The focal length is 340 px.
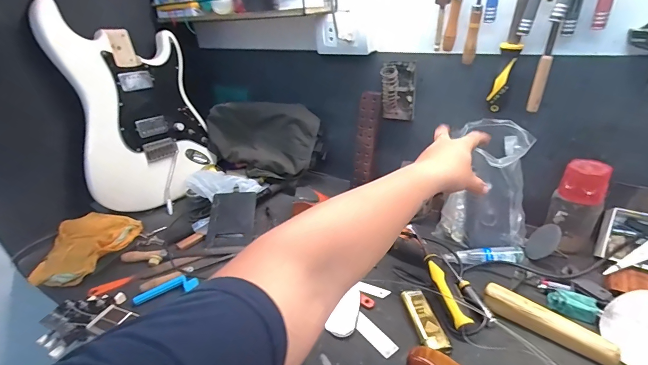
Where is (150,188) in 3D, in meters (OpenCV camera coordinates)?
(-0.444, 0.015, 0.862)

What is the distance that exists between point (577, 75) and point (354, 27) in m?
0.398

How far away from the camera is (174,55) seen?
844 millimetres

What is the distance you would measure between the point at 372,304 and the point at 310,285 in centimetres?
29.3

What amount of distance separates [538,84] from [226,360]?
60.8 centimetres

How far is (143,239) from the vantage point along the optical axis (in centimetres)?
72.6

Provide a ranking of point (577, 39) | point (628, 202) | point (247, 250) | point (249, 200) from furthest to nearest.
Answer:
point (249, 200)
point (628, 202)
point (577, 39)
point (247, 250)

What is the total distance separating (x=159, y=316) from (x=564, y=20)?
64.4 centimetres

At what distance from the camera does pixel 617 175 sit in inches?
23.88

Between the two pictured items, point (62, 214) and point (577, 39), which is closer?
point (577, 39)

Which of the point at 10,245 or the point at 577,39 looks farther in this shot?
the point at 10,245

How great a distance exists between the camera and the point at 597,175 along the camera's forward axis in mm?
555

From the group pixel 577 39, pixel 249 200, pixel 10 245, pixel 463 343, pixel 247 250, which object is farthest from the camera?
pixel 10 245

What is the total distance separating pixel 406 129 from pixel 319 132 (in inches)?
8.06

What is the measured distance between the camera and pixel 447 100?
0.680 m

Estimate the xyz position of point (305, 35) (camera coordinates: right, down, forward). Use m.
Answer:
(-0.050, -0.392, 0.923)

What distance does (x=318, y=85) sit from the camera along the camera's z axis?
101.0 cm

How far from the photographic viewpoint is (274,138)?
0.910m

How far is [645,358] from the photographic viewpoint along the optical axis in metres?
0.434

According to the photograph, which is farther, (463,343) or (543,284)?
(543,284)

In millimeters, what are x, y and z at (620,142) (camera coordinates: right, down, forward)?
(512, -68, 591)

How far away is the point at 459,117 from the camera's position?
2.227ft

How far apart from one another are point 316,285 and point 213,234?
18.66 inches
